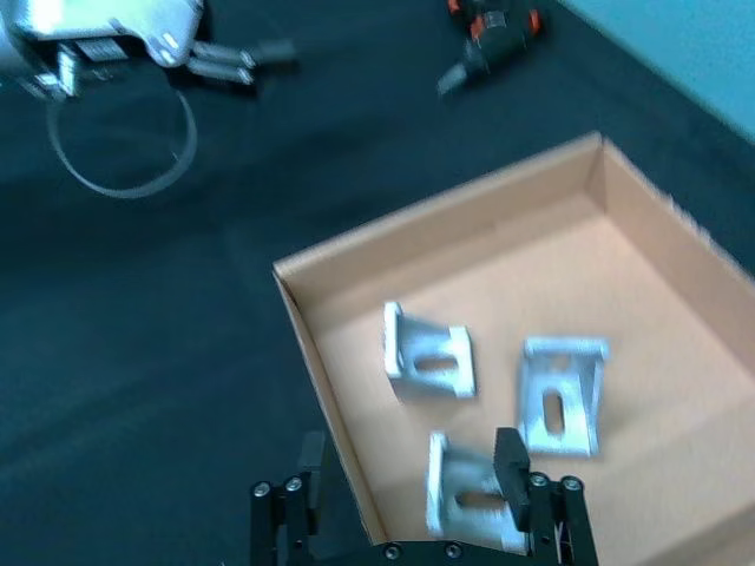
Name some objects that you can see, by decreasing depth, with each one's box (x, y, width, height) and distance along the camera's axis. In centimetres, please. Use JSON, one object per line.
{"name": "black orange power drill", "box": [438, 0, 106, 97], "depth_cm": 35.2}
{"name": "brown cardboard box", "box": [275, 134, 480, 432], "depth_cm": 27.9}
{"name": "silver metal bracket", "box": [383, 302, 92, 97], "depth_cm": 24.6}
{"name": "silver metal bracket", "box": [519, 337, 90, 119], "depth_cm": 22.6}
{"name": "silver metal bracket", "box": [426, 432, 102, 122], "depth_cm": 21.0}

